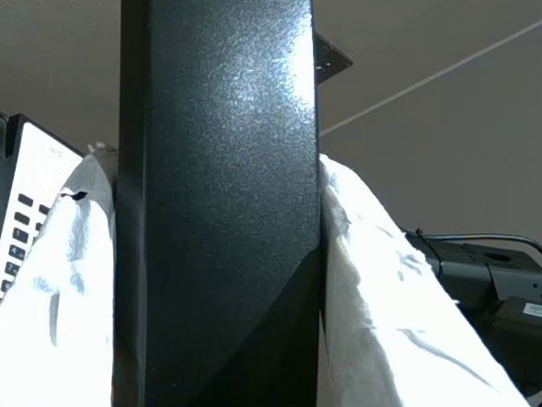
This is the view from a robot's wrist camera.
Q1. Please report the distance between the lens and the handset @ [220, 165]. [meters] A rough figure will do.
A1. approximately 0.10 meters

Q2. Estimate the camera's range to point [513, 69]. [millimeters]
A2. approximately 1023 millimeters

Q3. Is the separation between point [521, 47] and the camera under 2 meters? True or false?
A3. true

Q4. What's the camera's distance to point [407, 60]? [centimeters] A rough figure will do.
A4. approximately 97 centimeters

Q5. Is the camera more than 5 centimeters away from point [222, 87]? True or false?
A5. true

